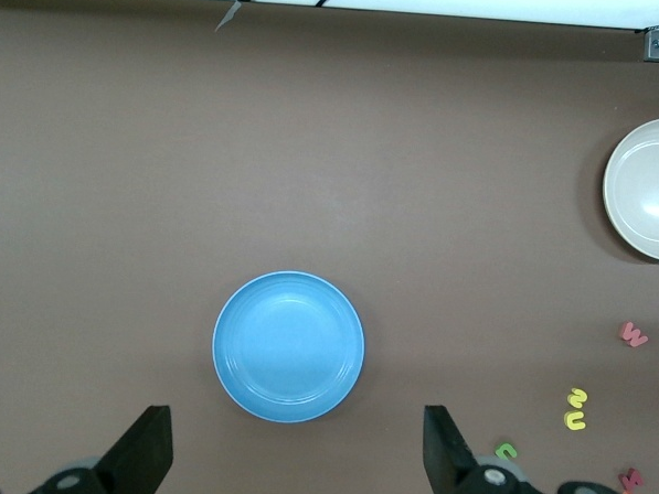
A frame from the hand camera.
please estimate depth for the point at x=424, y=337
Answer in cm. Close to 58.3 cm.
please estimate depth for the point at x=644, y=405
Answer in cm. Close to 58.5 cm.
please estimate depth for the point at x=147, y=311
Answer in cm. Close to 57.6 cm.
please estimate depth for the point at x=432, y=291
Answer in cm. Close to 58.6 cm.
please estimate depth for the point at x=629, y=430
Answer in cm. Close to 58.3 cm.
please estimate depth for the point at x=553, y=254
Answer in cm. Close to 59.2 cm.
